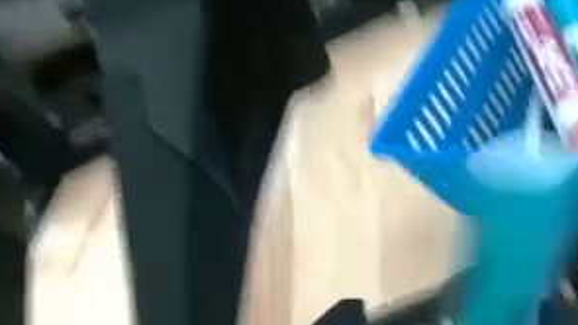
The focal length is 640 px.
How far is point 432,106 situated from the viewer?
0.803 feet

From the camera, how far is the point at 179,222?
8.8 centimetres

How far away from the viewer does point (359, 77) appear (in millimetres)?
386

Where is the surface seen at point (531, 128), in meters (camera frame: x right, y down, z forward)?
(0.097, -0.014, 0.244)

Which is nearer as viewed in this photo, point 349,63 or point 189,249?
point 189,249

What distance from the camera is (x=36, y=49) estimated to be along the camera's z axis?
12.9 cm

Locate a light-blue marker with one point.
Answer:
[490,277]

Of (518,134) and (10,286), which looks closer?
(10,286)

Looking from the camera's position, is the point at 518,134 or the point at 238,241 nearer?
the point at 238,241

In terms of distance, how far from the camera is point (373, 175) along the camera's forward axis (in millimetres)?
312

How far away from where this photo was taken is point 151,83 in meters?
0.094

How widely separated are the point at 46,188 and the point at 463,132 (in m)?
0.381

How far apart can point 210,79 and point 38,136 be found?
0.455 metres

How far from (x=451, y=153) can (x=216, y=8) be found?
126mm

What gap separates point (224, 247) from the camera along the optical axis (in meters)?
0.094

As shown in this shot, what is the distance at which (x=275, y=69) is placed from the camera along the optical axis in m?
0.125

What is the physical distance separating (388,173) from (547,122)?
0.086 m

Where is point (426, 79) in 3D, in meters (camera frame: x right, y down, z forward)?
(0.054, -0.033, 0.246)
